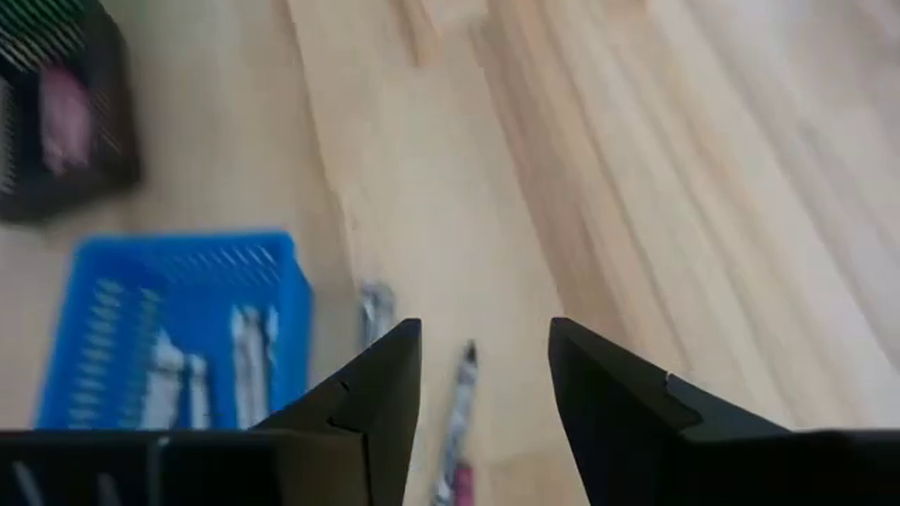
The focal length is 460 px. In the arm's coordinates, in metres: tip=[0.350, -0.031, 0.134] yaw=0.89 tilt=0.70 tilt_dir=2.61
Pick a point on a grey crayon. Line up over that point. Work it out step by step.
Grey crayon: pixel (467, 377)
Spot straight below the gripper: (496, 377)
Gap right in the image ≈ -0.015 m
Gap up in the image ≈ -0.001 m
Image right, in the arm's axes = (cos(yaw), sin(yaw)) = (cos(0.89), sin(0.89)) = (0.629, 0.777)
Image up, in the arm's axes = (-sin(yaw), cos(yaw)) = (-0.777, 0.629)
Move = gap right × image right + gap up × image up = -0.015 × (0.629, 0.777) + (-0.001) × (-0.777, 0.629) = (-0.009, -0.012) m
Goal = tip + move = (0.350, -0.031) + (-0.009, -0.012) = (0.341, -0.043) m
Distance to move = √((-0.009)² + (-0.012)²) = 0.015 m
Lined up to begin with (within 0.02 m)? 0.015 < 0.02, so yes
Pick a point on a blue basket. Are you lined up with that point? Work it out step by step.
Blue basket: pixel (155, 281)
Spot straight below the gripper: (496, 377)
Gap right in the image ≈ -0.186 m
Gap up in the image ≈ 0.049 m
Image right, in the arm's axes = (cos(yaw), sin(yaw)) = (cos(0.89), sin(0.89)) = (0.629, 0.777)
Image up, in the arm's axes = (-sin(yaw), cos(yaw)) = (-0.777, 0.629)
Move = gap right × image right + gap up × image up = -0.186 × (0.629, 0.777) + 0.049 × (-0.777, 0.629) = (-0.155, -0.114) m
Goal = tip + move = (0.350, -0.031) + (-0.155, -0.114) = (0.195, -0.145) m
Distance to move = √((-0.155)² + (-0.114)²) = 0.192 m
Lined up (within 0.02 m)? 0.192 ≥ 0.02, so no
